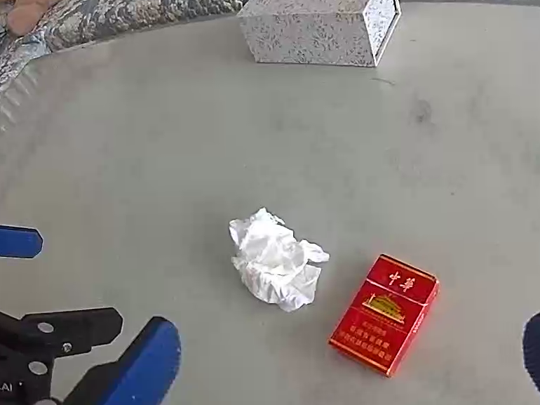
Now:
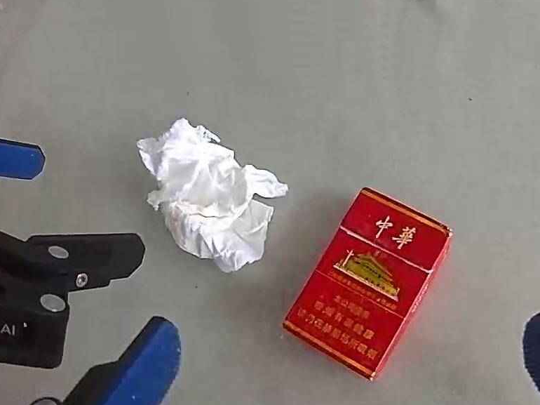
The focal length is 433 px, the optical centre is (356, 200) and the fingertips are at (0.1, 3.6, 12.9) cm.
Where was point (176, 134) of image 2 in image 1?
[258, 218]
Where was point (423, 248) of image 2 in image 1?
[420, 291]
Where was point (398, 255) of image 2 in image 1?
[404, 296]
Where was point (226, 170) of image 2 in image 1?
[288, 243]
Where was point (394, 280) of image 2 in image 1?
[401, 311]
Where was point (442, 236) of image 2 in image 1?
[431, 282]
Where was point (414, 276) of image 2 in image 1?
[415, 308]
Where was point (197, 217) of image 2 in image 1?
[267, 274]
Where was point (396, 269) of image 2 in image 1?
[403, 304]
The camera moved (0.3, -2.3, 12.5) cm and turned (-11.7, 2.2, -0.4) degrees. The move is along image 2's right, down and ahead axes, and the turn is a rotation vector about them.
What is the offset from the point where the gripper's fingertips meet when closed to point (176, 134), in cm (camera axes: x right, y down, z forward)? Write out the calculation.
Match in image 1: (258, 218)
Lens distortion: too large to triangulate
Estimated depth: about 25.2 cm
Right of the camera: about -11.3 cm
Down from the camera: about -4.1 cm
From the fingertips = (right, down, depth) - fingertips = (-11.3, -4.1, 25.2) - (0.1, 3.6, 12.9) = (-11.4, -7.7, 12.3) cm
Is that point where the fingertips would close? no
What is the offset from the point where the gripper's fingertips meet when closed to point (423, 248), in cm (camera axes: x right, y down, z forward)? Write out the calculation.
Match in image 1: (420, 291)
Lens distortion: small
Without the rotation = (420, 291) rotated by (11.7, -2.2, 0.4) degrees = (402, 201)
Shift in y = 201 - 248 = -47 px
Pixels from centre = 201 - 200 = 1 px
Depth = (focal length * move down - pixels from centre * move ahead) / shift = (433 * (-2.3) - 1 * 12.5) / (-47) = (-995.9 - 12.5) / (-47) = -1008.4 / (-47) = 21.5 cm
Right of the camera = (x - centre x) * depth / focal length = (423 - 356) * 21.5 / 433 = 3.3 cm
Down from the camera = (y - centre y) * depth / focal length = (248 - 200) * 21.5 / 433 = 2.4 cm
From the fingertips = (right, down, depth) - fingertips = (3.3, 2.4, 21.5) - (0.1, 3.6, 12.9) = (3.2, -1.2, 8.6) cm
Is that point where the fingertips would close? no
